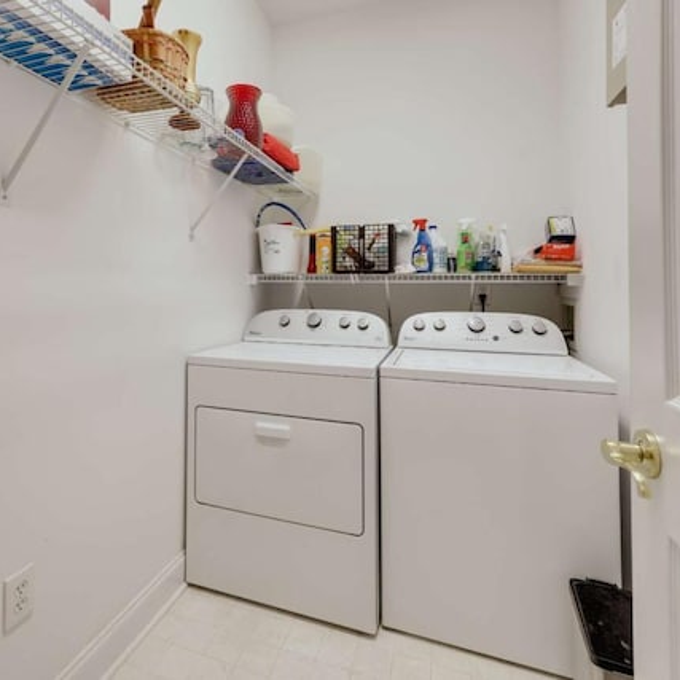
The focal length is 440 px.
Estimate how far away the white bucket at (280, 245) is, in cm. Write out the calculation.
Endpoints: (279, 223), (279, 274)
Real size ~ 26.1 cm
Apparent size = 274 - 223 = 51 px
Distance from the camera = focal length * real size / apparent size = 440 * 26.1 / 51 = 225.2 cm
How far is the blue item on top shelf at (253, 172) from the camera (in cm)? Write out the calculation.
Endpoints: (214, 168), (282, 169)
Real size ~ 30.7 cm
Apparent size = sqrt((282 - 214)**2 + (169 - 168)**2) = 68 px
Distance from the camera = focal length * real size / apparent size = 440 * 30.7 / 68 = 198.6 cm
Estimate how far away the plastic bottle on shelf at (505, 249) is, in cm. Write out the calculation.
Endpoints: (502, 225), (506, 273)
Real size ~ 21.8 cm
Apparent size = sqrt((506 - 502)**2 + (273 - 225)**2) = 48 px
Distance from the camera = focal length * real size / apparent size = 440 * 21.8 / 48 = 199.8 cm
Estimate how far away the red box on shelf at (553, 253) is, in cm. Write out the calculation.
Endpoints: (535, 253), (576, 254)
Real size ~ 17.2 cm
Apparent size = sqrt((576 - 535)**2 + (254 - 253)**2) = 41 px
Distance from the camera = focal length * real size / apparent size = 440 * 17.2 / 41 = 184.6 cm
